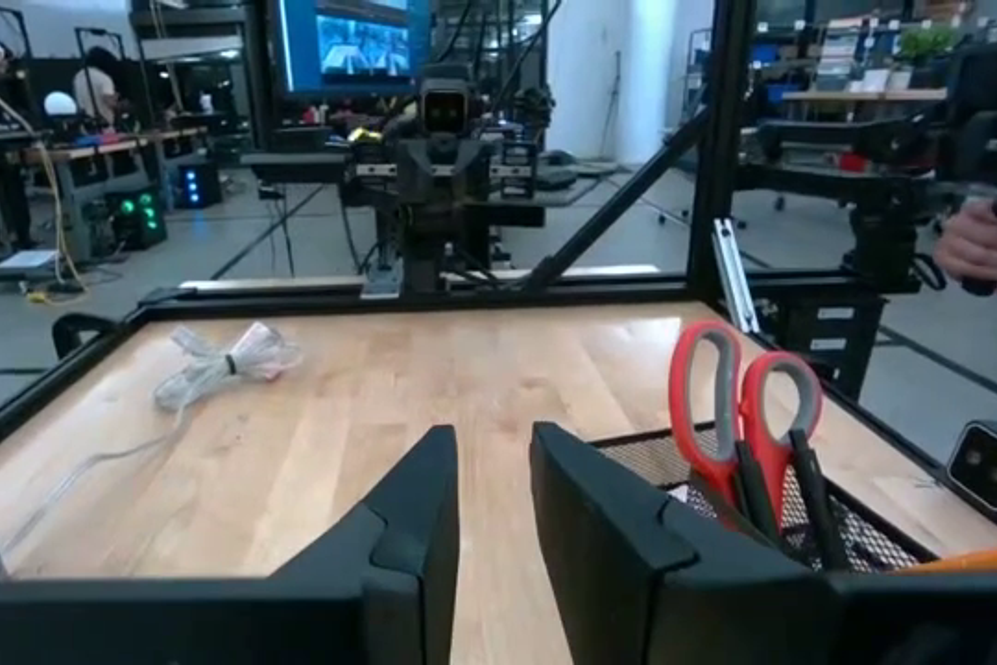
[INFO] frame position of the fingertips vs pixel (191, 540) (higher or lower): higher
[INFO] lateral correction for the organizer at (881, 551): right
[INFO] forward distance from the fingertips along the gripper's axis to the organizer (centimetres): 19
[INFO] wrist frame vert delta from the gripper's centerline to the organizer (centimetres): 18 down
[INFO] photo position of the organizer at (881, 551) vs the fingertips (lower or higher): lower
